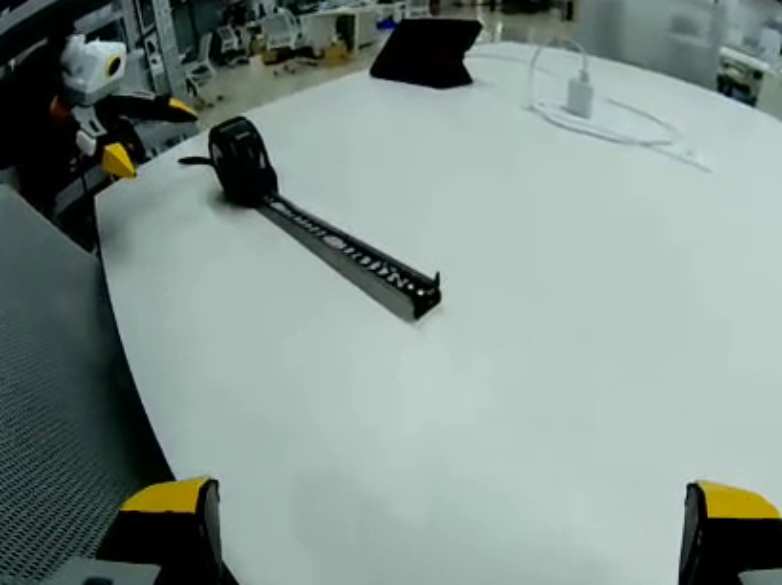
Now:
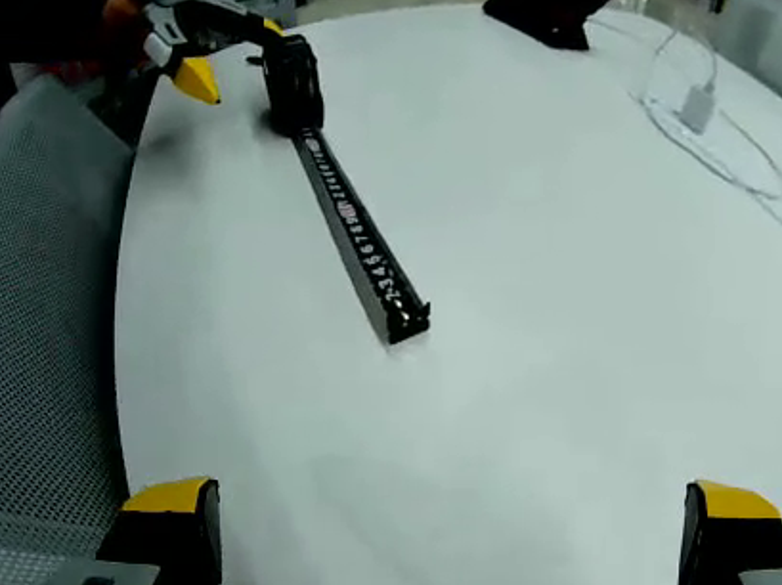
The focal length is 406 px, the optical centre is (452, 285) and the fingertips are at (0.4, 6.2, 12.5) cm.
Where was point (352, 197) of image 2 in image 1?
[334, 231]
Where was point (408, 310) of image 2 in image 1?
[421, 288]
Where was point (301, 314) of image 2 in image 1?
[325, 324]
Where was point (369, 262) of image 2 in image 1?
[372, 268]
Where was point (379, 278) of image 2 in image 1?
[385, 275]
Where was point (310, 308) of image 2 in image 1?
[331, 317]
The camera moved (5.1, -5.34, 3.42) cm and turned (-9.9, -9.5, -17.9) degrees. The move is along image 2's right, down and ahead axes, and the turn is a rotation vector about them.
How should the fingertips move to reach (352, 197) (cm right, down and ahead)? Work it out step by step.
Match in image 1: (334, 231)
Lens distortion: small
With the camera's turn undone = (334, 231) rotated by (9.9, 9.5, 17.9) degrees = (433, 137)
Disparity in x = 433 - 352 = 81 px
Pixels from centre = 433 - 452 = -19 px
Depth = (focal length * move right - pixels from centre * move ahead) / disparity = (406 * 5.1 - (-19) * 3.42) / 81 = (2070.6 - (-64.98)) / 81 = 2135.58 / 81 = 26.4 cm
Right of the camera ~ -6.7 cm
Down from the camera ~ -5.9 cm
From the fingertips = (right, down, depth) - fingertips = (-6.7, -5.9, 26.4) - (0.4, 6.2, 12.5) = (-7.1, -12.1, 13.9) cm
Would the fingertips close on that exact spot? no
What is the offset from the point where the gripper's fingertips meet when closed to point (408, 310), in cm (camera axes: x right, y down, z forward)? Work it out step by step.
Match in image 1: (421, 288)
Lens distortion: small
With the camera's turn undone = (421, 288) rotated by (9.9, 9.5, 17.9) degrees = (499, 219)
Disparity in x = 499 - 408 = 91 px
Pixels from centre = 499 - 452 = 47 px
Depth = (focal length * move right - pixels from centre * move ahead) / disparity = (406 * 5.1 - 47 * 3.42) / 91 = (2070.6 - 160.74) / 91 = 1909.86 / 91 = 21.0 cm
Right of the camera = (x - centre x) * depth / focal length = (408 - 452) * 21.0 / 406 = -2.3 cm
Down from the camera = (y - centre y) * depth / focal length = (310 - 285) * 21.0 / 406 = 1.3 cm
From the fingertips = (right, down, depth) - fingertips = (-2.3, 1.3, 21.0) - (0.4, 6.2, 12.5) = (-2.7, -4.9, 8.5) cm
Would the fingertips close on that exact spot? no
